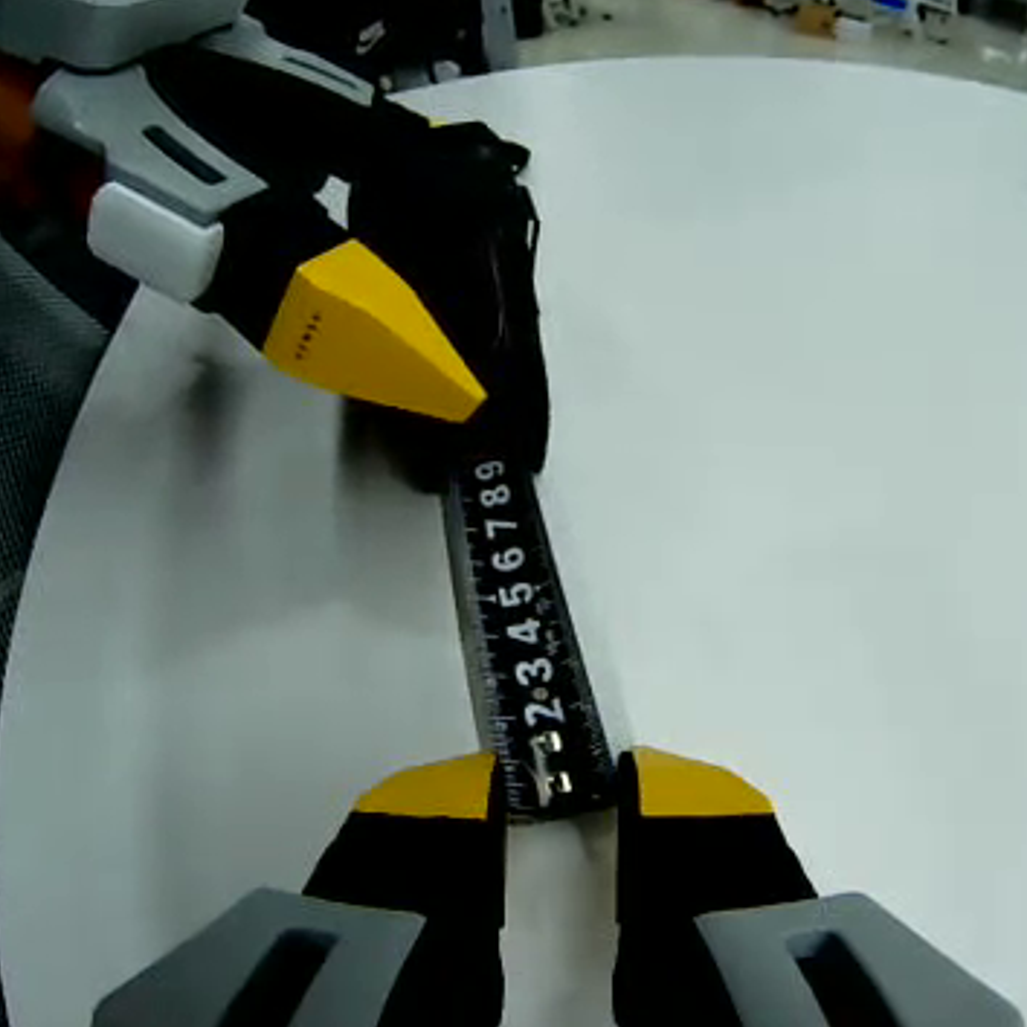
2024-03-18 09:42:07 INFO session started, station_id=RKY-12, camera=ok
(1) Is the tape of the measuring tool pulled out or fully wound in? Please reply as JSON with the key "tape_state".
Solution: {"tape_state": "pulled out"}
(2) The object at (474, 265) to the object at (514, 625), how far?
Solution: 0.087m
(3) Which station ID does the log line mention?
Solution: Station RKY-12
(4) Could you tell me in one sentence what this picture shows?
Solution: Two robotic grippers with yellow-tipped fingers are handling a black tape measure with white numbers above a white round-edged table.
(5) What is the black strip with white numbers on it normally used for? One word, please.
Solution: Measuring
